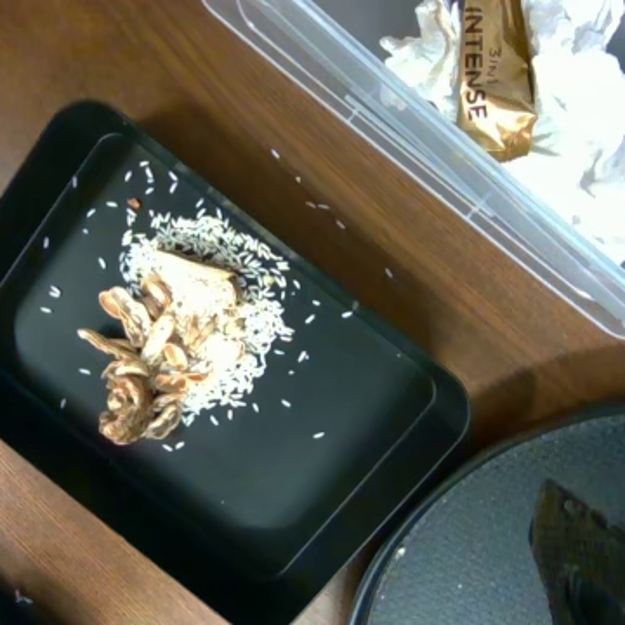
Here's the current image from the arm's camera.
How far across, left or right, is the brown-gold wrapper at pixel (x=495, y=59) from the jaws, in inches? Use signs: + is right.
+4.5
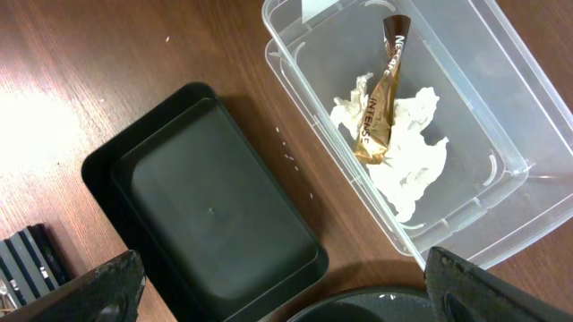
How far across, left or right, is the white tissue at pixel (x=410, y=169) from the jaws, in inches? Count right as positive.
+5.7
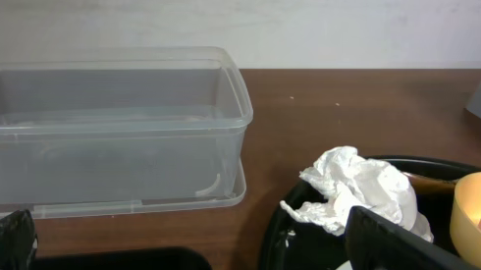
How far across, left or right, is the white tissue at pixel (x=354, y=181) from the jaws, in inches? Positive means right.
+6.0
